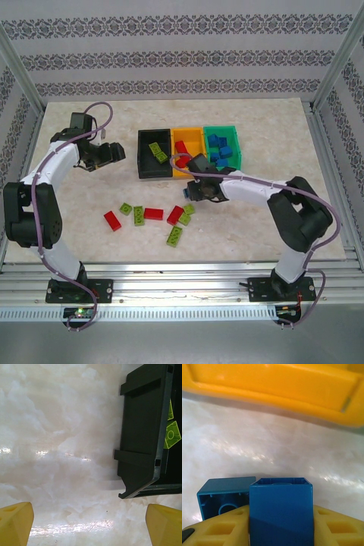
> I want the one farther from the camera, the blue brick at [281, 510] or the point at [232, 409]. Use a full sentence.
For the blue brick at [281, 510] versus the point at [232, 409], the deeper object is the point at [232, 409].
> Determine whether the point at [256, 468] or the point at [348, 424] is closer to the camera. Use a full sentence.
In this photo, of the point at [256, 468] and the point at [348, 424], the one closer to the camera is the point at [348, 424].
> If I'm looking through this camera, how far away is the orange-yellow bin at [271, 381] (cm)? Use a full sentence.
From where the picture was taken, the orange-yellow bin at [271, 381] is about 8.1 cm away.
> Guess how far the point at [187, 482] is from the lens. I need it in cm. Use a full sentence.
From where the picture was taken, the point at [187, 482] is about 12.9 cm away.
